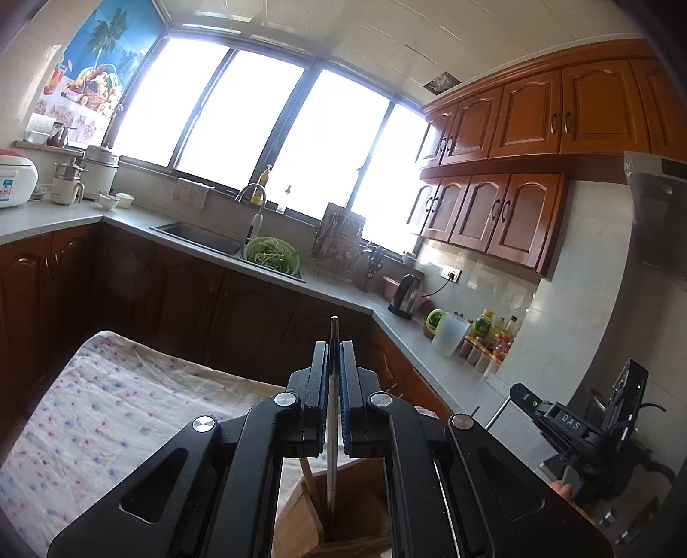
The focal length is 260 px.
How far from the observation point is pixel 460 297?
4.754 feet

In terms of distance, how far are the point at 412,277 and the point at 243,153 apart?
1.383 m

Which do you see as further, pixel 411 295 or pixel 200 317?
pixel 411 295

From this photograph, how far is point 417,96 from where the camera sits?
5.161ft

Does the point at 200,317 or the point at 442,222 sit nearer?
the point at 200,317

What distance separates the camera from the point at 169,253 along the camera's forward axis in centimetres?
100.7

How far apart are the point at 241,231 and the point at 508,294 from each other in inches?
61.03

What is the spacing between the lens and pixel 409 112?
5.772 feet

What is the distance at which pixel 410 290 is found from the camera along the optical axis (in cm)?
135.3

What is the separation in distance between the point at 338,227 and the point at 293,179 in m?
0.534

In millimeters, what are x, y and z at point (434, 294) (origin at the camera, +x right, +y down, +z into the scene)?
(696, 83, 1684)

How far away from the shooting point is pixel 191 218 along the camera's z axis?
146.4 centimetres

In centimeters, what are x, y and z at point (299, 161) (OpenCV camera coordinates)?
(-21.9, -83.9, 171.1)

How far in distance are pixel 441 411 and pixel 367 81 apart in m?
2.132

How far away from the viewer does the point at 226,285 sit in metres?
1.103

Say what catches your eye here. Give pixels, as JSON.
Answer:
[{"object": "floral cloth", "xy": [107, 408]}, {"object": "wooden holder", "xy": [344, 511]}, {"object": "thin metal utensil", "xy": [332, 429]}]

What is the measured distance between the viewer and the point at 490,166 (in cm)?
101.4

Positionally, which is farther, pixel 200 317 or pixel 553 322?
pixel 200 317
